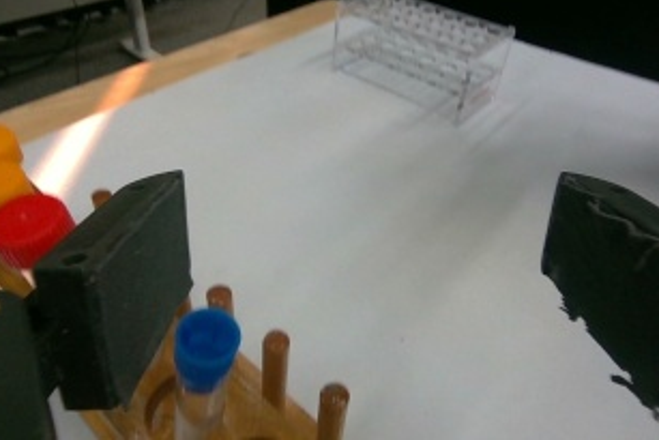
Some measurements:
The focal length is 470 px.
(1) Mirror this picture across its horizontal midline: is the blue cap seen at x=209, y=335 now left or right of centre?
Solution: Left
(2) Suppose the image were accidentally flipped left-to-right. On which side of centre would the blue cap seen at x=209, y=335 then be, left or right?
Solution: Right
